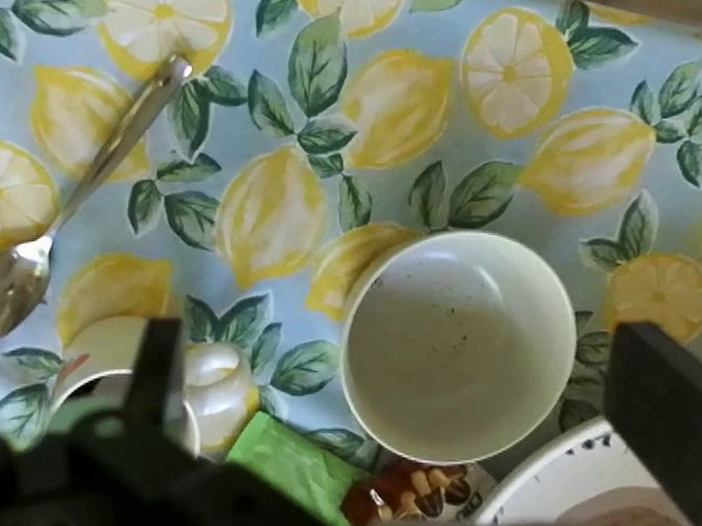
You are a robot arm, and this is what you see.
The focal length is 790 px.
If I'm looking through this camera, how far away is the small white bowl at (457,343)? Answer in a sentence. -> The small white bowl at (457,343) lies at roughly 54.3 cm from the camera.
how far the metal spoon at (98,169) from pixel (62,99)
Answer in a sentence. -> The metal spoon at (98,169) and pixel (62,99) sit about 4.6 cm from each other.
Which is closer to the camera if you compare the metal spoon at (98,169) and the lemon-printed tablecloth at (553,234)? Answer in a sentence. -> Between the metal spoon at (98,169) and the lemon-printed tablecloth at (553,234), the one more in the foreground is the metal spoon.
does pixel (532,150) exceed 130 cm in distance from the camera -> No
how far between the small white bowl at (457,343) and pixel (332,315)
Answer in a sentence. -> The estimated distance from pixel (332,315) to the small white bowl at (457,343) is 8.7 cm.
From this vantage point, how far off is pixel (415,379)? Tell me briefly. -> Pixel (415,379) sits 53.6 cm from the camera.
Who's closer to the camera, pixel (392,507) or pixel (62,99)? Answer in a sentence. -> Of pixel (392,507) and pixel (62,99), the one in front from the camera's view is pixel (62,99).
